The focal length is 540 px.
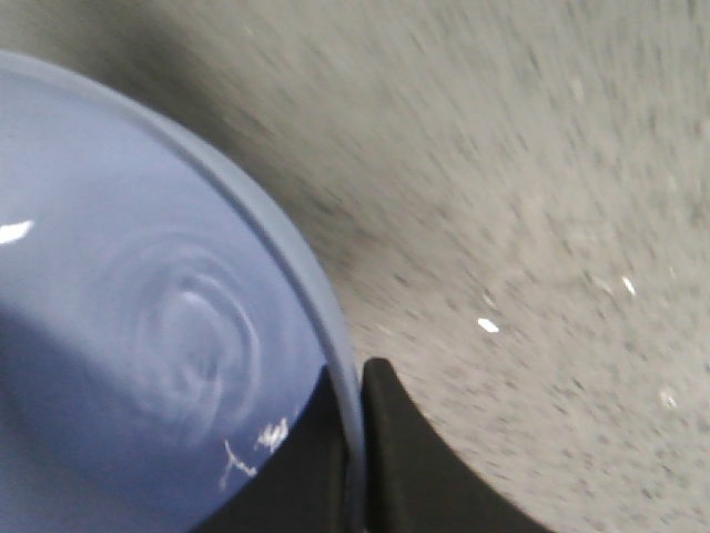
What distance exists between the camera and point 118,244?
0.167 metres

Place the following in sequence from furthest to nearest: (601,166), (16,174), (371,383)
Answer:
(601,166) > (16,174) > (371,383)

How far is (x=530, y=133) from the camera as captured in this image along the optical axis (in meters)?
0.178

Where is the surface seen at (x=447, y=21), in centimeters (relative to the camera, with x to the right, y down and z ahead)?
(2.9, -7.7, 18.0)

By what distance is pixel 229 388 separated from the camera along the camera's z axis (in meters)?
0.172

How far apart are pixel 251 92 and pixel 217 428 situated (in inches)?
4.54

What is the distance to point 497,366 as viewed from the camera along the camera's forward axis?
7.30 inches

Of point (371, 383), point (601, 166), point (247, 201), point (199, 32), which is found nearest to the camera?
point (371, 383)

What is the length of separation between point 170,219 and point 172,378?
0.054 meters

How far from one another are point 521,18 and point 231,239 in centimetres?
11.5

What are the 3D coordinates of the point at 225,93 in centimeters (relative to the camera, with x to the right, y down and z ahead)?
(-4.8, -5.8, 19.8)

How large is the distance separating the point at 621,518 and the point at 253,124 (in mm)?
183

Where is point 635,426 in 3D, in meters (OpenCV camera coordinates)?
(0.089, 0.055, 0.177)

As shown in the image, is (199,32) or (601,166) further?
(199,32)

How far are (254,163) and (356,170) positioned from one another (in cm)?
3.8

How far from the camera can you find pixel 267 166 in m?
0.197

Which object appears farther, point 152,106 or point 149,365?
point 152,106

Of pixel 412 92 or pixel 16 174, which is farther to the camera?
pixel 412 92

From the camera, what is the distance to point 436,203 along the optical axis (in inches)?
7.33

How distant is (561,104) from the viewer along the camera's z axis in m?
0.175

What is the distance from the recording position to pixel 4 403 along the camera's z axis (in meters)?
0.176

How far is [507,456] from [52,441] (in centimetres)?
15.1

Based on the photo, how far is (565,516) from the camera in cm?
18.4
